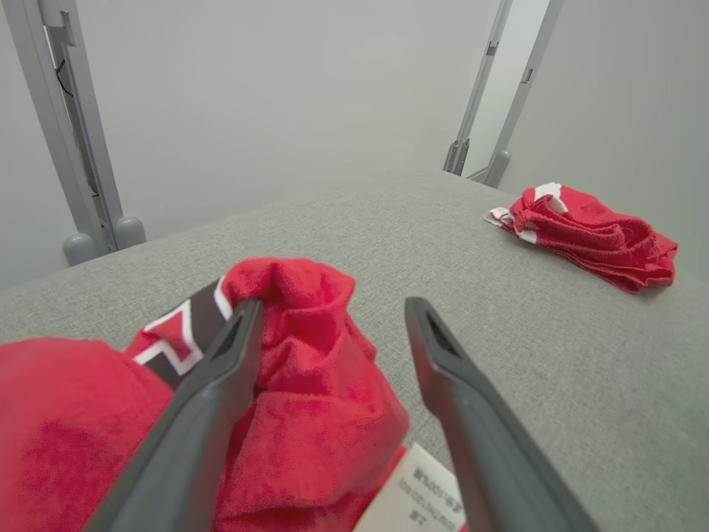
For the spot at pixel (603, 33) and the spot at pixel (426, 283), how much farther from the camera is the first?
A: 25 cm B: 51 cm C: 106 cm
B
I want to know how far the spot at pixel (512, 107) is from the camera.
A: 62 cm B: 100 cm
B
Quick one: depth of the spot at pixel (636, 159)?
A: 85 cm B: 49 cm C: 29 cm D: 17 cm
A
Which is farther out, the spot at pixel (665, 72) or the spot at pixel (462, 240)?
A: the spot at pixel (462, 240) B: the spot at pixel (665, 72)
B
What's the length of the vector from the spot at pixel (636, 159) to the spot at pixel (512, 107)?
A: 16 cm B: 33 cm C: 68 cm
B
